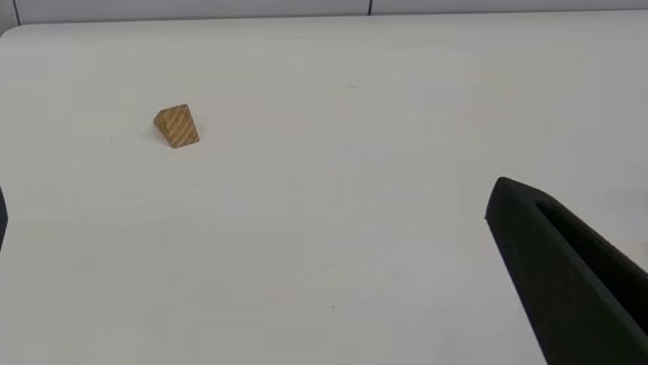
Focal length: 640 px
### How far does the camera sit from the point at column 28, row 13 (inches)? Use a full sentence.
The picture puts the point at column 28, row 13 at a depth of 27.1 inches.

### distance camera the point at column 98, row 127
[inches] Use a full sentence.
The point at column 98, row 127 appears at a camera distance of 21.4 inches.

### Quick one: the point at column 121, row 188 nearer the lens than the point at column 96, row 277?
no

### Tell me the distance from the viewpoint to the point at column 78, row 104. [inches] Use a full sentence.
Seen from the camera, the point at column 78, row 104 lies at a depth of 22.4 inches.

### the depth at the point at column 210, row 226 (inches)? Use a full sentence.
Relative to the camera, the point at column 210, row 226 sits at a depth of 18.2 inches.

### what depth is the point at column 205, row 192 at
[inches] Use a full sentence.
From where the picture was taken, the point at column 205, row 192 is about 19.4 inches away.

### Estimate the real-world distance between the point at column 78, row 104 and the point at column 205, row 192. [inches] Use a full sentence.
distance from the point at column 78, row 104 to the point at column 205, row 192 is roughly 6.8 inches

